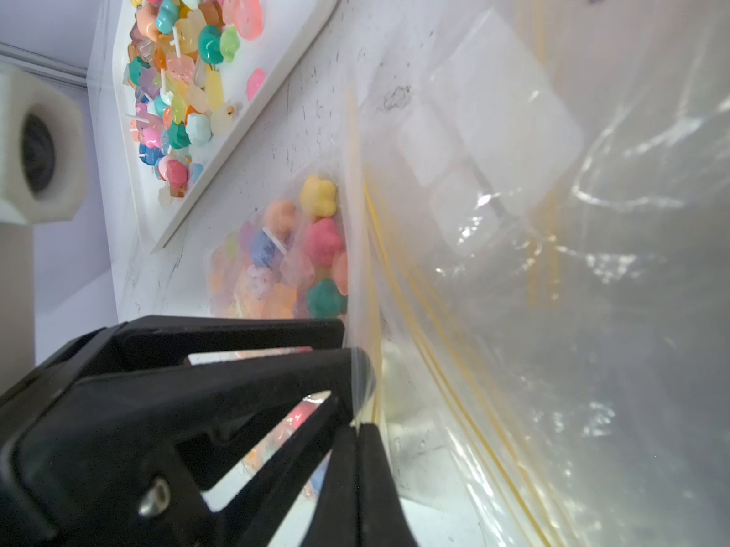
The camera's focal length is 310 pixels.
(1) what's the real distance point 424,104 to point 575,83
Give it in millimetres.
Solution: about 51 millimetres
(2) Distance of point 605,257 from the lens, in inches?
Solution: about 3.6 inches
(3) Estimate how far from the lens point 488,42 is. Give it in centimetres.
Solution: about 10.7 centimetres
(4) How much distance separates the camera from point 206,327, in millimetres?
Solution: about 113 millimetres
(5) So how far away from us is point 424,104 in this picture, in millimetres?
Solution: about 125 millimetres
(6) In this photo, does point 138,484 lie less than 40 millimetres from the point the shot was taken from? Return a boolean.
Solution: false
